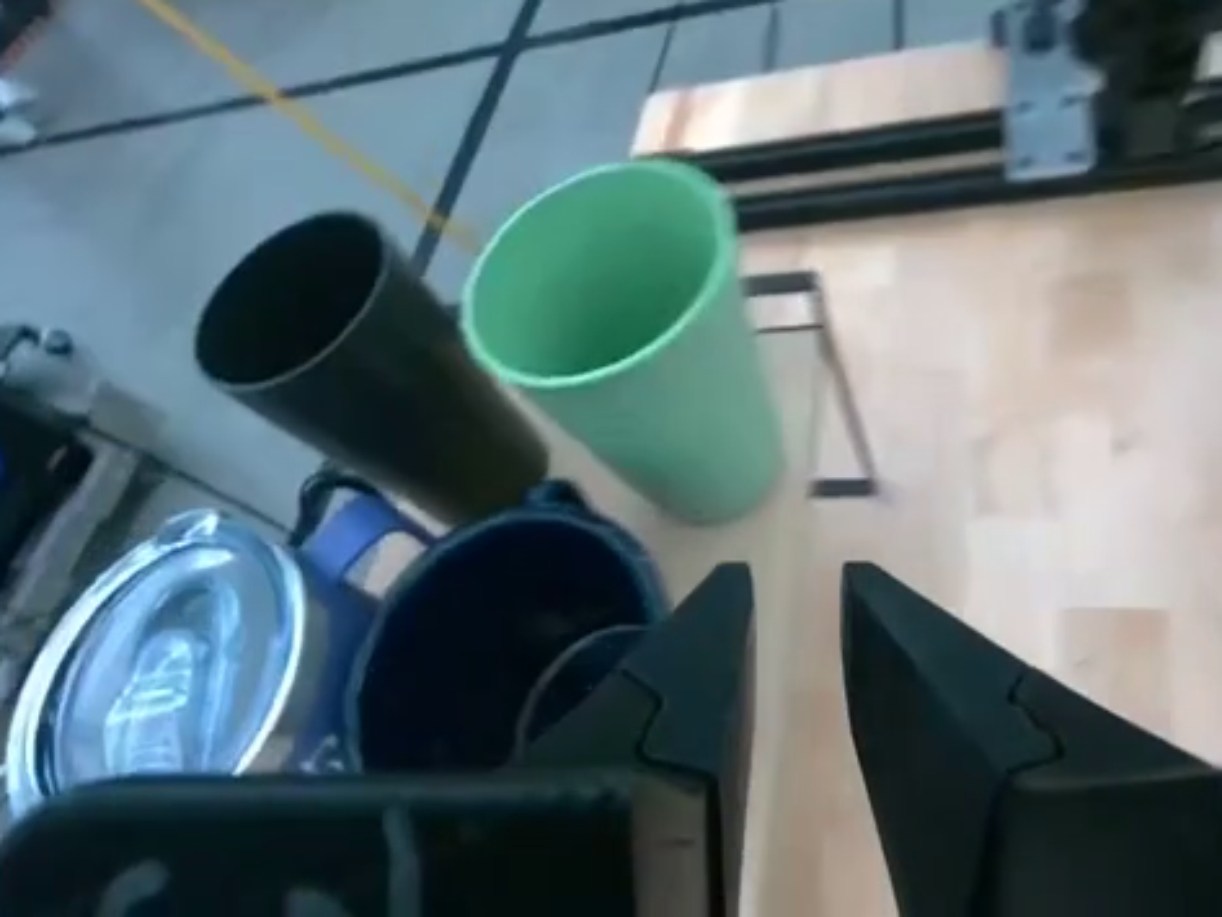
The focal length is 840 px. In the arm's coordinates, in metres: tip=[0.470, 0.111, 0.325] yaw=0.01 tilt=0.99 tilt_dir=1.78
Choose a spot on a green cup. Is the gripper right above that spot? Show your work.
Green cup: pixel (603, 300)
Going straight down, the gripper lands at: (968, 911)
Gap right in the image: about -0.080 m
Gap up in the image: about 0.165 m
Image right, in the arm's axes = (cos(yaw), sin(yaw)) = (cos(0.01), sin(0.01)) = (1.000, 0.010)
Image up, in the arm's axes = (-sin(yaw), cos(yaw)) = (-0.010, 1.000)
Move = gap right * image right + gap up * image up = -0.080 * (1.000, 0.010) + 0.165 * (-0.010, 1.000) = (-0.082, 0.164) m
New position = tip + move = (0.470, 0.111) + (-0.082, 0.164) = (0.388, 0.275) m
Distance to move = sqrt((-0.082)^2 + 0.164^2) = 0.183 m
Lined up (within 0.02 m)? 0.183 >= 0.02, so no
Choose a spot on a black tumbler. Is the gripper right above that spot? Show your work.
Black tumbler: pixel (344, 383)
Going straight down, the gripper lands at: (968, 911)
Gap right in the image: about -0.155 m
Gap up in the image: about 0.126 m
Image right, in the arm's axes = (cos(yaw), sin(yaw)) = (cos(0.01), sin(0.01)) = (1.000, 0.010)
Image up, in the arm's axes = (-sin(yaw), cos(yaw)) = (-0.010, 1.000)
Move = gap right * image right + gap up * image up = -0.155 * (1.000, 0.010) + 0.126 * (-0.010, 1.000) = (-0.156, 0.124) m
New position = tip + move = (0.470, 0.111) + (-0.156, 0.124) = (0.314, 0.235) m
Distance to move = sqrt((-0.156)^2 + 0.124^2) = 0.199 m
Lined up (within 0.02 m)? 0.199 >= 0.02, so no
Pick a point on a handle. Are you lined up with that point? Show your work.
Handle: pixel (334, 541)
Going straight down, the gripper lands at: (968, 911)
Gap right in the image: about -0.171 m
Gap up in the image: about 0.088 m
Image right, in the arm's axes = (cos(yaw), sin(yaw)) = (cos(0.01), sin(0.01)) = (1.000, 0.010)
Image up, in the arm's axes = (-sin(yaw), cos(yaw)) = (-0.010, 1.000)
Move = gap right * image right + gap up * image up = -0.171 * (1.000, 0.010) + 0.088 * (-0.010, 1.000) = (-0.172, 0.086) m
New position = tip + move = (0.470, 0.111) + (-0.172, 0.086) = (0.298, 0.197) m
Distance to move = sqrt((-0.172)^2 + 0.086^2) = 0.192 m
Lined up (within 0.02 m)? 0.192 >= 0.02, so no
